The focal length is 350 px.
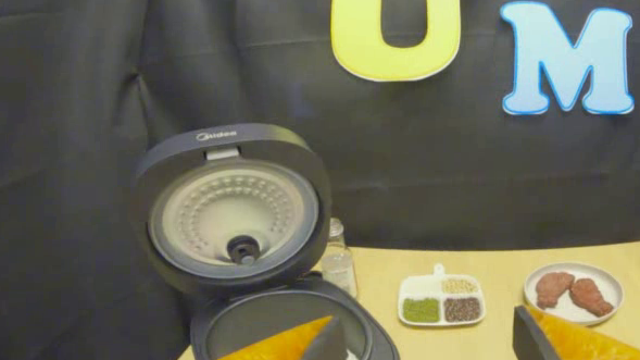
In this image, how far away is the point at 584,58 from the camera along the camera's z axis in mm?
574

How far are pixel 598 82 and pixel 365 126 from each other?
577mm

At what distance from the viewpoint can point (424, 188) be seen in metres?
0.795

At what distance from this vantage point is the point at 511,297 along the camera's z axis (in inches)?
23.67

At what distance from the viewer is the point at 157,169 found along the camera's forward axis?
0.321 meters

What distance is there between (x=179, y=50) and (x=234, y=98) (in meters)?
0.223

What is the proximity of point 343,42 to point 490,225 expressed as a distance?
24.57 inches

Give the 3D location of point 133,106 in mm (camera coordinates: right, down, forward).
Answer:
(-536, -206, 845)

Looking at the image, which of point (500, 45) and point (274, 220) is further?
point (500, 45)

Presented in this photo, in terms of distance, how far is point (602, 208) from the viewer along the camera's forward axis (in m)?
0.704

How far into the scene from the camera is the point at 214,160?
0.344m

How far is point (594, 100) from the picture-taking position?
603mm

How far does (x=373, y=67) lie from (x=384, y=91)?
0.069m

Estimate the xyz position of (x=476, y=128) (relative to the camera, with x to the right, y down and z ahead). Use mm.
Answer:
(350, -131, 717)

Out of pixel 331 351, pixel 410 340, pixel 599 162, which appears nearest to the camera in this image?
pixel 331 351

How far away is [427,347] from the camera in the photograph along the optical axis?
0.526 meters

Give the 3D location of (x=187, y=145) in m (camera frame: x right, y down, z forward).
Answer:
(-0.133, -0.035, 0.325)

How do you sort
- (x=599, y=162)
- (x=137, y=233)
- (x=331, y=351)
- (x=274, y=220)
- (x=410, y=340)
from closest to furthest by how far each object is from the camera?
(x=331, y=351), (x=137, y=233), (x=274, y=220), (x=410, y=340), (x=599, y=162)

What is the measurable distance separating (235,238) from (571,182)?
30.81 inches

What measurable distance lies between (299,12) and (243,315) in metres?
0.711

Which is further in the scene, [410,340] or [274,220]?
[410,340]

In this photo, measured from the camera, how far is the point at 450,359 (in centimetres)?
48.8

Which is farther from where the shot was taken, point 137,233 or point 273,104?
point 273,104
